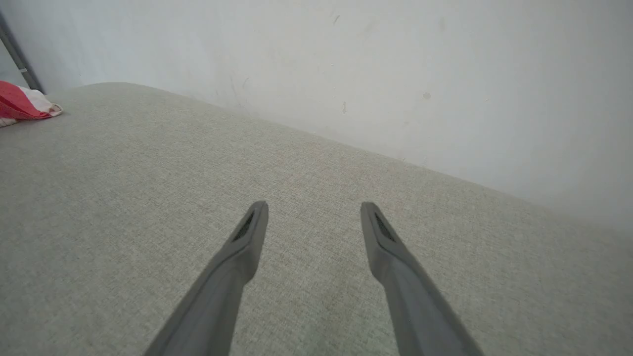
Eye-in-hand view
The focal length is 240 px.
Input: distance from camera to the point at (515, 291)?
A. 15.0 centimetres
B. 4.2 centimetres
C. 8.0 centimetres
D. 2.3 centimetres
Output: A
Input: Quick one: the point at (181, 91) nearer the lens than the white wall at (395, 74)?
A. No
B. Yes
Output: A
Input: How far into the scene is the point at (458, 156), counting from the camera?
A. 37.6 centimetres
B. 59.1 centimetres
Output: A
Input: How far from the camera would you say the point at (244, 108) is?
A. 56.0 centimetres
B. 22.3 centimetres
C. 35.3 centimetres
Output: A
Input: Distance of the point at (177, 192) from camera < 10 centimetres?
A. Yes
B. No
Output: B
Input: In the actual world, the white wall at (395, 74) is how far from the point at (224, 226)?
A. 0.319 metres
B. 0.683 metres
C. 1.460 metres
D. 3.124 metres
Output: A
